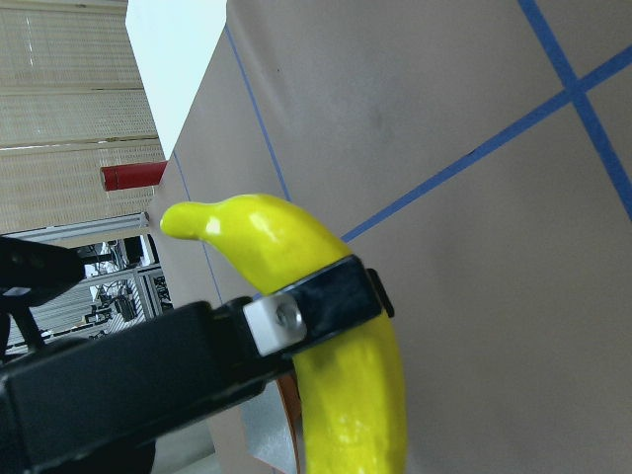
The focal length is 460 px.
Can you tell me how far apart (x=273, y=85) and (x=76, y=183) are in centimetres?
151.8

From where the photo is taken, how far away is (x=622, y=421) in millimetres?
321

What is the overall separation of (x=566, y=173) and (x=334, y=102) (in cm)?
28.0

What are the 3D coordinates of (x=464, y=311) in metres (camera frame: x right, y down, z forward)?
(0.138, 0.071, 0.424)

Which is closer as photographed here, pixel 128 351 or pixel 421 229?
pixel 128 351

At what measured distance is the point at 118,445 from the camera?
0.366 feet

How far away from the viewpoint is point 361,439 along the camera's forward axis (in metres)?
0.135

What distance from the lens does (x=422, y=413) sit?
500 mm

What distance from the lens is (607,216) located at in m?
0.306

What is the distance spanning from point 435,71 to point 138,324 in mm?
361

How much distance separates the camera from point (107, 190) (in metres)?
1.196

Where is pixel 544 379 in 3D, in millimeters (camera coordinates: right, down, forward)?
(184, 116, 367)

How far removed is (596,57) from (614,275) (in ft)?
0.473

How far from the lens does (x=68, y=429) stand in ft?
0.359

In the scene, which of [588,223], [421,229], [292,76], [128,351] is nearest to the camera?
[128,351]

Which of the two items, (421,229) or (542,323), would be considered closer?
(542,323)

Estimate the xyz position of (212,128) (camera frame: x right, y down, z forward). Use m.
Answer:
(-0.189, -0.195, 0.834)

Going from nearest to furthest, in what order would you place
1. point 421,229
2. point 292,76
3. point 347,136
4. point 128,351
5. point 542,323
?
1. point 128,351
2. point 542,323
3. point 421,229
4. point 347,136
5. point 292,76

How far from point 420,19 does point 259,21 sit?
11.80 inches

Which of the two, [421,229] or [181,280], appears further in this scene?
[181,280]

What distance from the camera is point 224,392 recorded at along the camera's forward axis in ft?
0.388

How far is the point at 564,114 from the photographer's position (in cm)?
31.7

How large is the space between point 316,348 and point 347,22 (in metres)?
0.430
